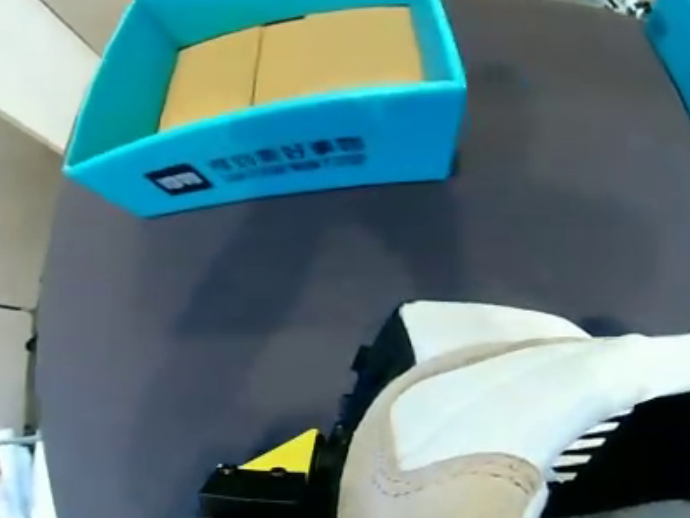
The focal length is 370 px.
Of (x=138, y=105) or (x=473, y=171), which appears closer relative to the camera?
(x=473, y=171)

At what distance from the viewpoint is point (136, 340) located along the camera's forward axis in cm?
37.6

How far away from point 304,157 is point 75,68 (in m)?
1.768

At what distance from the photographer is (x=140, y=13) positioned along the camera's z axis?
371 millimetres

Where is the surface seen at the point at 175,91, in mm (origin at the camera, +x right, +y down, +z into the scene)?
(-244, -246, 454)

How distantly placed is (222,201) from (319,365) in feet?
0.674

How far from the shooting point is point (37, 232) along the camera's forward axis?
1213 mm

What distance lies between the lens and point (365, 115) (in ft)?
0.842

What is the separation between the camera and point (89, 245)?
424 millimetres

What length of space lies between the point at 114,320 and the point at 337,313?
283 mm

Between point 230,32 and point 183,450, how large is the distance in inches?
22.38

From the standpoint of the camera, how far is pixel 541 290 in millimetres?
318

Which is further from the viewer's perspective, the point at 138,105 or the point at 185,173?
the point at 138,105

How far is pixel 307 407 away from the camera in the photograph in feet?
1.074

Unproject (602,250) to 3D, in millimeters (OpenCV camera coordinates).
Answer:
(266, -15, 316)

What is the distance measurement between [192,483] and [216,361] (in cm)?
14.6

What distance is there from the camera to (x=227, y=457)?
1.067 feet

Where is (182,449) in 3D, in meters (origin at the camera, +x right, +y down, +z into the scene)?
(-0.180, 0.203, 0.336)

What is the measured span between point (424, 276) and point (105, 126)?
39.0 cm

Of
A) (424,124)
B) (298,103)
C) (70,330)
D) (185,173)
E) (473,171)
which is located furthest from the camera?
(70,330)

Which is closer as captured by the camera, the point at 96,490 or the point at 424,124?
the point at 424,124

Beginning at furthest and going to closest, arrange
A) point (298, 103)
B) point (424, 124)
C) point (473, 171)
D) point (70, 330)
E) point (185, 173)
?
point (70, 330) > point (473, 171) > point (185, 173) > point (424, 124) > point (298, 103)

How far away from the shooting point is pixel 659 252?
302 millimetres
